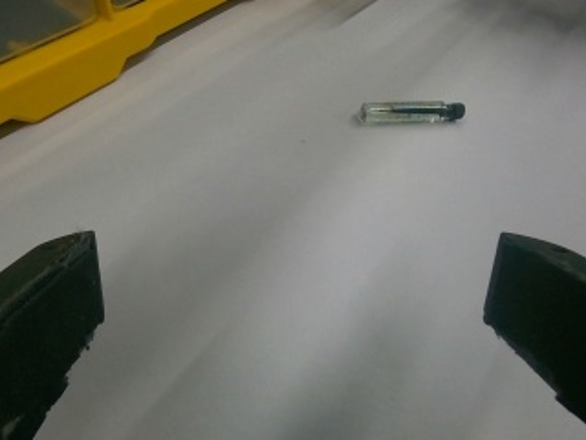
- Out of point column 127, row 211 and point column 231, row 404, which is closer in? Reply in plain English.
- Point column 231, row 404 is closer.
- Estimate the distance from the camera to point column 368, row 308. Reply in plain English.
- Around 14.7 cm.
- Point column 187, row 246 closer than point column 55, row 120? Return a boolean.
- True
